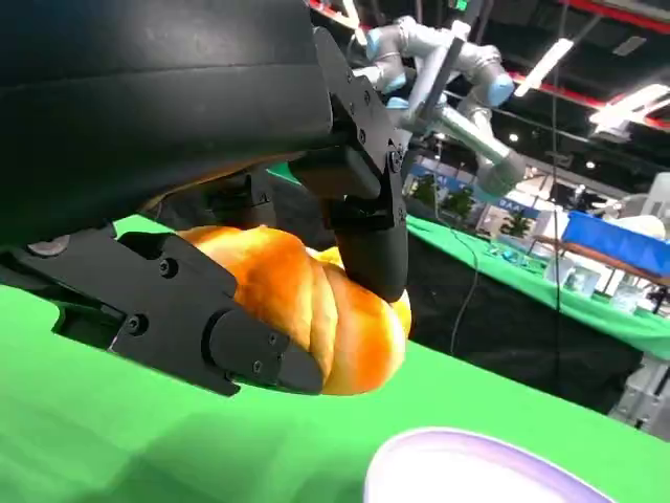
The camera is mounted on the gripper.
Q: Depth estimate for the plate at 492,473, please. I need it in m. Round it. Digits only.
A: 0.26
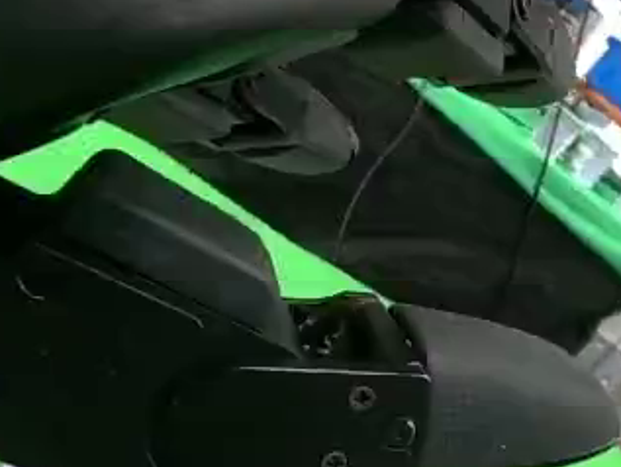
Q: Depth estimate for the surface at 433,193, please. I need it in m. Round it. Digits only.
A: 0.94
